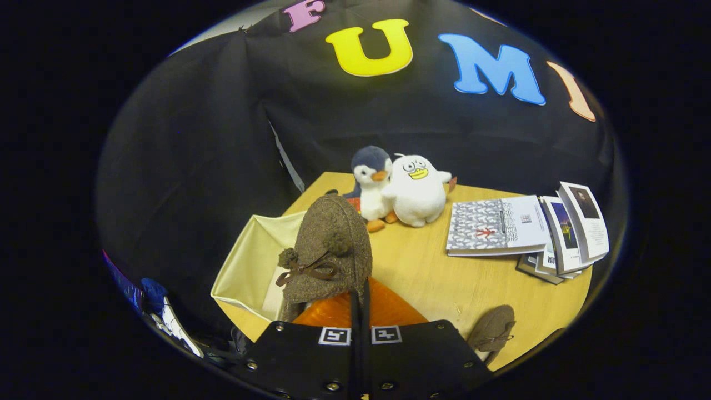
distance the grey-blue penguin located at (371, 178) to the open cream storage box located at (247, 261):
39 centimetres
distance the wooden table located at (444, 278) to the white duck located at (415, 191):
24 centimetres
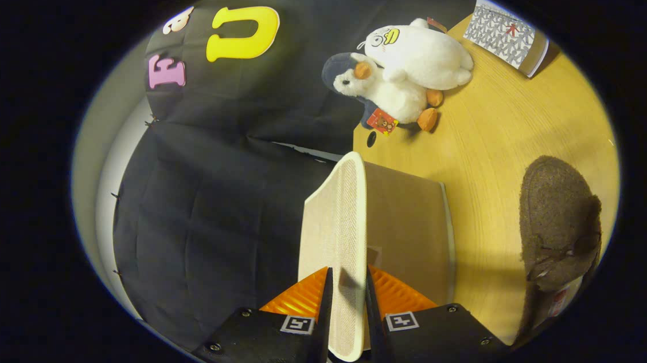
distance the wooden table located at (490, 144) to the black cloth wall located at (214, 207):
104 centimetres
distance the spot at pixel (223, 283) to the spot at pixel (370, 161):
92 centimetres
